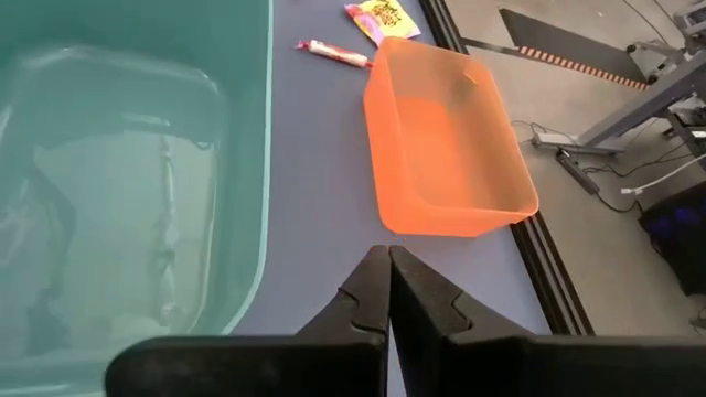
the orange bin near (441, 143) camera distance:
39 cm
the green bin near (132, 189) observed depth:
25 cm
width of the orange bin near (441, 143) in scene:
14 cm
